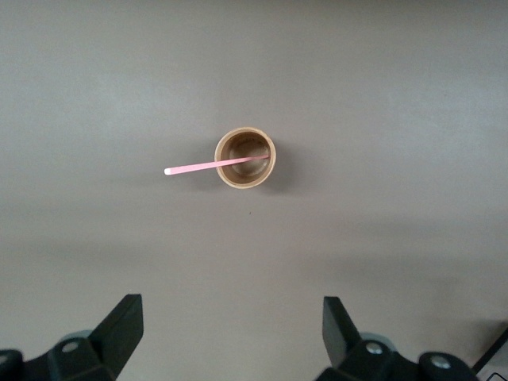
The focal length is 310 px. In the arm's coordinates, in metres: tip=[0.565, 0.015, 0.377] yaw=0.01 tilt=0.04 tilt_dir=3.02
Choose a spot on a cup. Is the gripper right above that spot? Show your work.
Cup: at (248, 146)
Where the gripper would land: (257, 201)
Gap right in the image ≈ -0.014 m
Gap up in the image ≈ 0.096 m
Image right, in the arm's axes = (cos(yaw), sin(yaw)) = (cos(0.01), sin(0.01)) = (1.000, 0.010)
Image up, in the arm's axes = (-sin(yaw), cos(yaw)) = (-0.010, 1.000)
Move = gap right * image right + gap up * image up = -0.014 * (1.000, 0.010) + 0.096 * (-0.010, 1.000) = (-0.015, 0.096) m
New position = tip + move = (0.565, 0.015) + (-0.015, 0.096) = (0.550, 0.111) m
Length of the move = sqrt((-0.015)^2 + 0.096^2) = 0.097 m
Lined up (within 0.02 m)? 0.097 >= 0.02, so no
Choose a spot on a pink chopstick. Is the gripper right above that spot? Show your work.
Pink chopstick: at (189, 170)
Where the gripper would land: (257, 201)
Gap right in the image ≈ -0.073 m
Gap up in the image ≈ 0.063 m
Image right, in the arm's axes = (cos(yaw), sin(yaw)) = (cos(0.01), sin(0.01)) = (1.000, 0.010)
Image up, in the arm's axes = (-sin(yaw), cos(yaw)) = (-0.010, 1.000)
Move = gap right * image right + gap up * image up = -0.073 * (1.000, 0.010) + 0.063 * (-0.010, 1.000) = (-0.074, 0.062) m
New position = tip + move = (0.565, 0.015) + (-0.074, 0.062) = (0.491, 0.077) m
Length of the move = sqrt((-0.074)^2 + 0.062^2) = 0.097 m
Lined up (within 0.02 m)? 0.097 >= 0.02, so no
